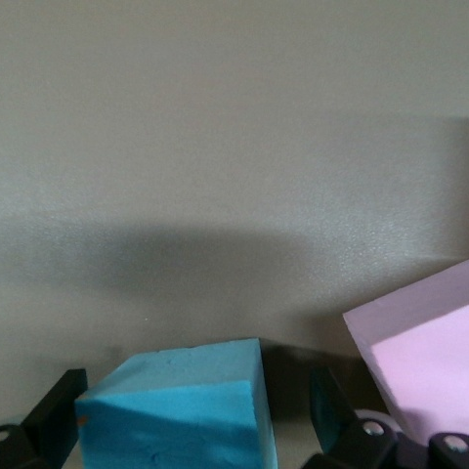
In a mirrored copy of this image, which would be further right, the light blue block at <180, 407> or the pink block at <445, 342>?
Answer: the light blue block
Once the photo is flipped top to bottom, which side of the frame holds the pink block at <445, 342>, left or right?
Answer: right
